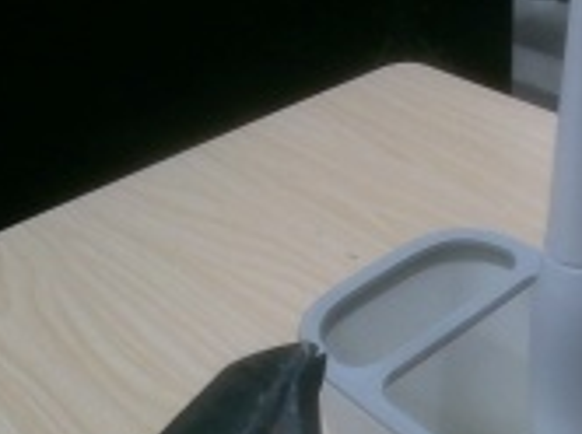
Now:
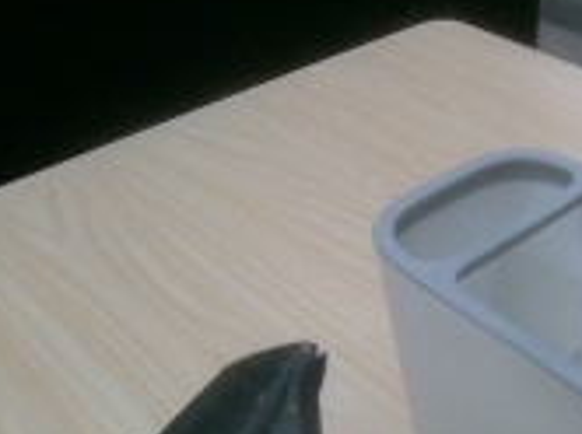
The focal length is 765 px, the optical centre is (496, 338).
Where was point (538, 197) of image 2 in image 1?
[482, 280]
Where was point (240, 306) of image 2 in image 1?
[187, 381]
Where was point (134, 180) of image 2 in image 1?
[83, 245]
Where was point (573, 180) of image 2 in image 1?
[515, 263]
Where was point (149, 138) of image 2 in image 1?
[100, 198]
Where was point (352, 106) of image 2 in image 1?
[310, 158]
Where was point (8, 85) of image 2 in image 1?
out of view
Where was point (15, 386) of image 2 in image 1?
out of view
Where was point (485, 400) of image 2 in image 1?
out of view
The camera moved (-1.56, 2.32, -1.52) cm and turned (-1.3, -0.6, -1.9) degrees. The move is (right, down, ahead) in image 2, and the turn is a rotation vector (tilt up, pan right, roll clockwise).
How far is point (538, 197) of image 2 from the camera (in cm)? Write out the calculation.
Match in image 1: (482, 280)
Lens distortion: small
With the camera's turn undone = (482, 280) rotated by (1.3, 0.6, 1.9) degrees = (492, 262)
Parallax in y = 262 - 197 = 65 px
Pixels from centre = 262 - 338 = -76 px
Depth = (focal length · move down - pixels from centre · move ahead) / parallax = (765 · 2.32 - (-76) · (-1.52)) / 65 = (1774.8 - 115.52) / 65 = 1659.28 / 65 = 25.5 cm
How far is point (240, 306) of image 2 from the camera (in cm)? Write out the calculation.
Match in image 1: (187, 381)
Lens distortion: small
With the camera's turn undone = (187, 381) rotated by (1.3, 0.6, 1.9) degrees = (196, 353)
Parallax in y = 353 - 306 = 47 px
Pixels from centre = 353 - 338 = 15 px
Depth = (focal length · move down - pixels from centre · move ahead) / parallax = (765 · 2.32 - 15 · (-1.52)) / 47 = (1774.8 - (-22.8)) / 47 = 1797.6 / 47 = 38.2 cm
